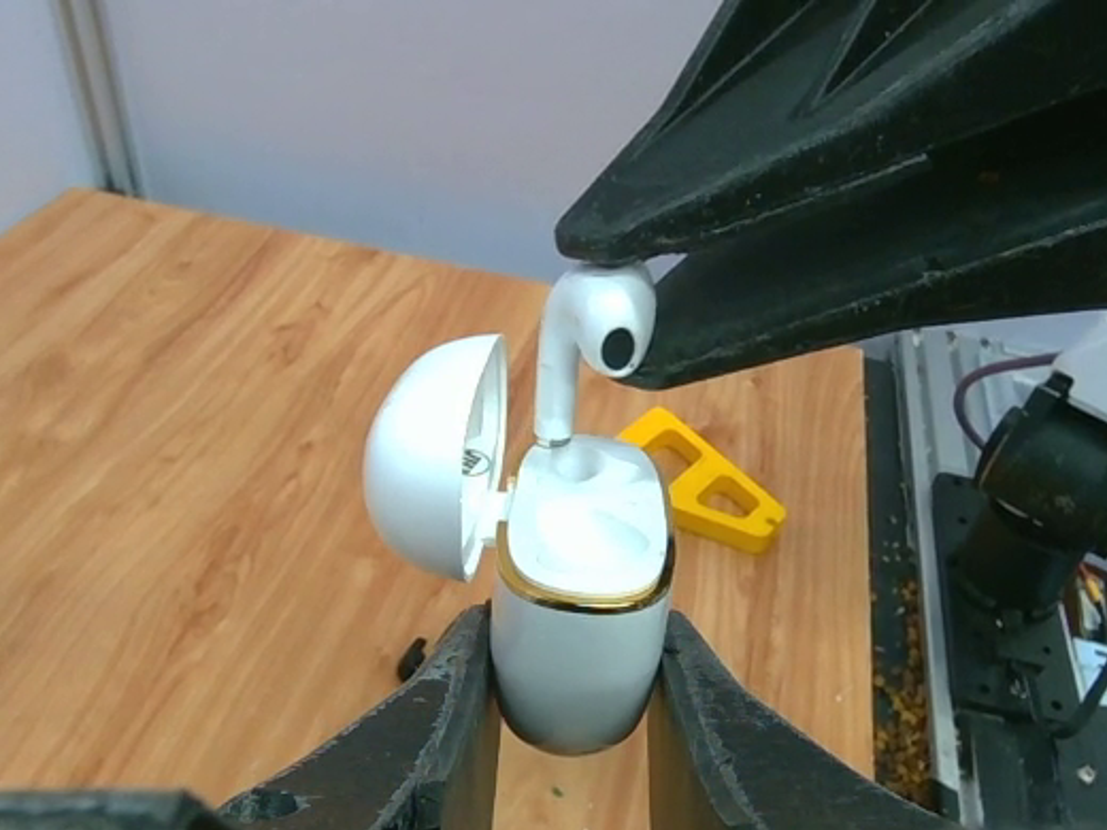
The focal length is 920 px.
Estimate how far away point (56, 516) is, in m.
0.530
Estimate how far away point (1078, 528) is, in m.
0.473
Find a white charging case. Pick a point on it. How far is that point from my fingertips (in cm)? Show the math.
Where the fingertips would meet: pixel (578, 627), depth ~ 14.9 cm
White charging case: pixel (573, 526), depth ~ 11.4 cm
Ahead = object depth - fingertip depth = 11.4 - 14.9 = -3.5 cm
Right of the fingertips ~ 0.0 cm
Down from the fingertips ~ -1.6 cm
Total distance = sqrt(ahead**2 + right**2 + down**2) = sqrt((-3.5)**2 + 0.0**2 + (-1.6)**2) = 3.8 cm
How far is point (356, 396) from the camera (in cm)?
64.1
